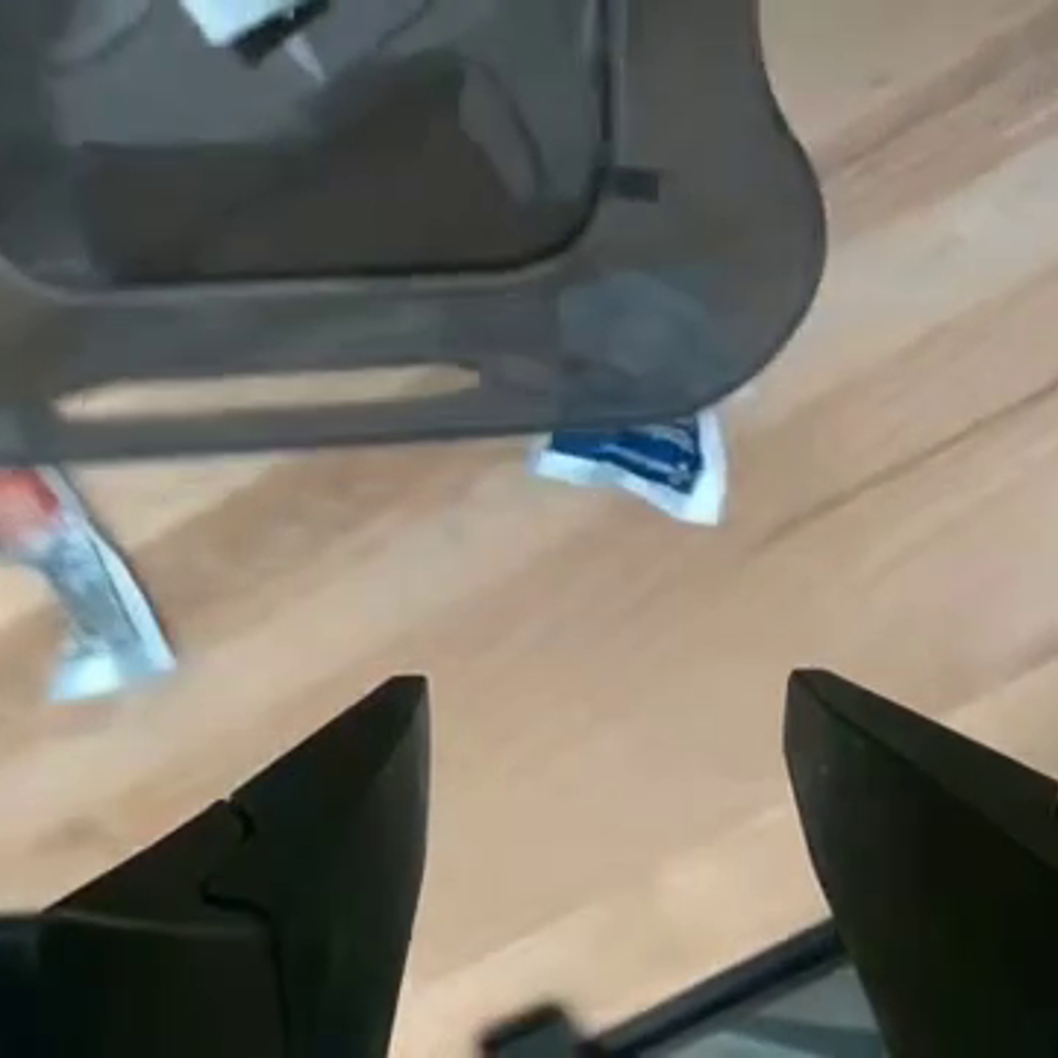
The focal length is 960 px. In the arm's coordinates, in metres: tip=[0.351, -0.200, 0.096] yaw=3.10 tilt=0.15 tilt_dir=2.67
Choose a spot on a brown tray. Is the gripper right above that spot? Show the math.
Brown tray: pixel (301, 239)
Going straight down, the gripper lands at: (497, 442)
Error right in the image ≈ -0.037 m
Error up in the image ≈ 0.042 m
Image right, in the arm's axes = (cos(yaw), sin(yaw)) = (cos(3.10), sin(3.10)) = (-0.999, 0.042)
Image up, in the arm's axes = (-sin(yaw), cos(yaw)) = (-0.042, -0.999)
Move = error right × image right + error up × image up = -0.037 × (-0.999, 0.042) + 0.042 × (-0.042, -0.999) = (0.035, -0.044) m
Goal = tip + move = (0.351, -0.200) + (0.035, -0.044) = (0.386, -0.244) m
Length of the move = √(0.035² + (-0.044)²) = 0.056 m
Lined up (within 0.02 m)? 0.056 ≥ 0.02, so no
